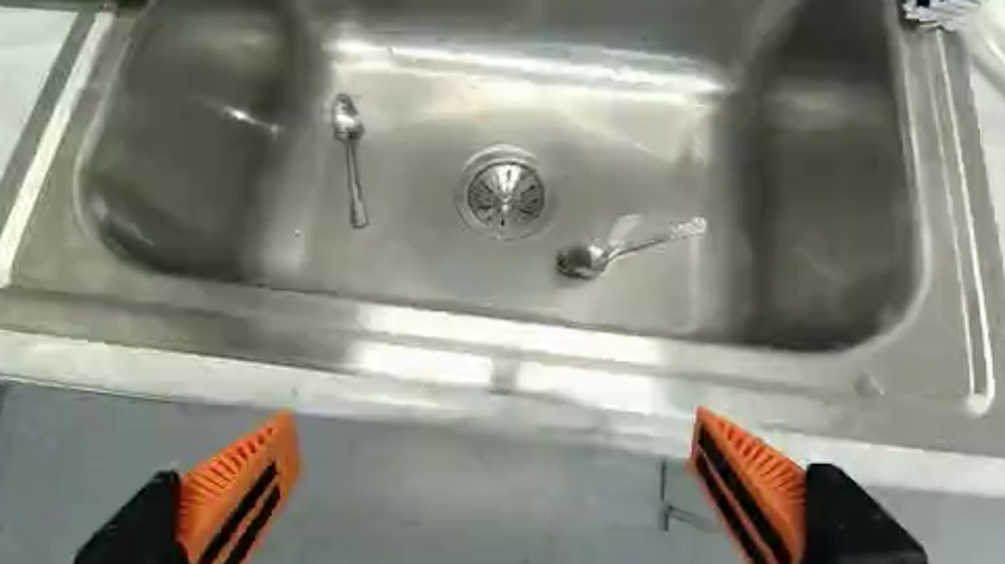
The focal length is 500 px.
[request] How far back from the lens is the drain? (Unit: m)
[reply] 0.552 m
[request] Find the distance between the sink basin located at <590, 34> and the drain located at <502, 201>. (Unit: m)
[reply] 0.214 m
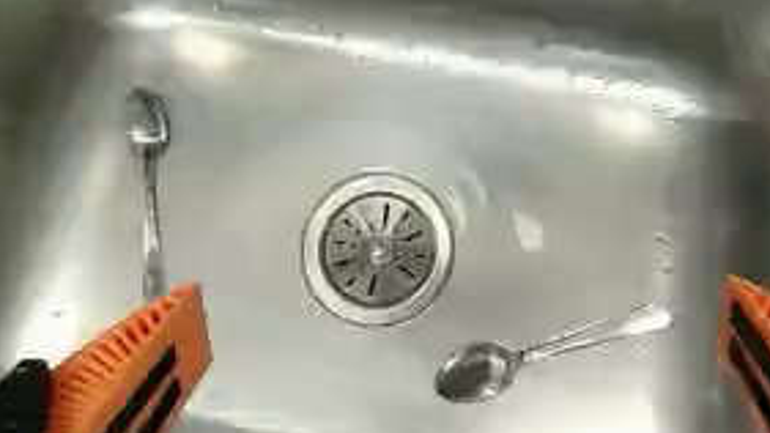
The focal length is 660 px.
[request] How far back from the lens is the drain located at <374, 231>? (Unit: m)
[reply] 0.495 m
